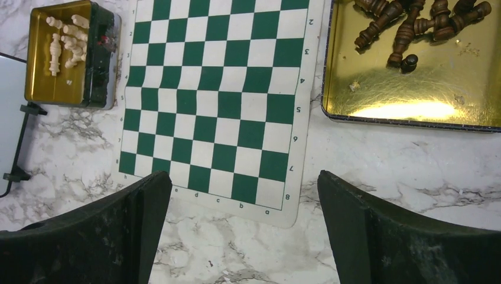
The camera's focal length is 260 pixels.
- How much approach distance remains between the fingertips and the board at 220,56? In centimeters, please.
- 25 centimeters.
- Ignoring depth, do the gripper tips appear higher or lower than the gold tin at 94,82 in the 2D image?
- Lower.
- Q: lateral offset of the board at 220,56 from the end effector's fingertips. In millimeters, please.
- Left by 40 millimeters.
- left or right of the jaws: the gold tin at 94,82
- Left.
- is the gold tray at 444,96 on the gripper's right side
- Yep.
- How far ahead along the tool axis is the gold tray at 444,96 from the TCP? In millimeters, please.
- 124 millimeters.
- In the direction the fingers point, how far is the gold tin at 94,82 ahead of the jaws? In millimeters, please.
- 265 millimeters.
